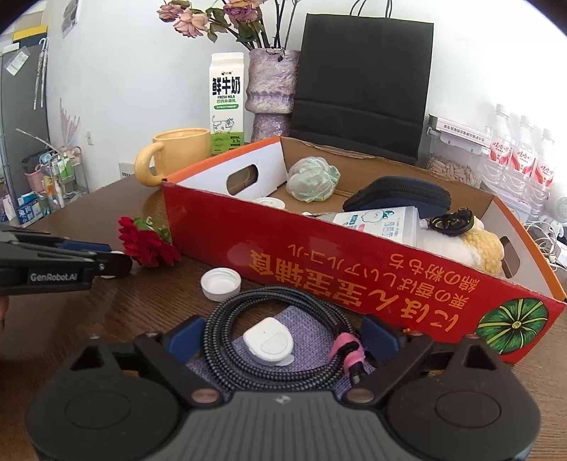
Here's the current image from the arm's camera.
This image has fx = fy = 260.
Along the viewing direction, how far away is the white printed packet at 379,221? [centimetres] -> 16.9 cm.
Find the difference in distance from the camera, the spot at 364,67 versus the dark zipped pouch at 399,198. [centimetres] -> 19.0 cm.
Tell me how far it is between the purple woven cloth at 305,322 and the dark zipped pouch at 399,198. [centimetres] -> 11.1 cm.
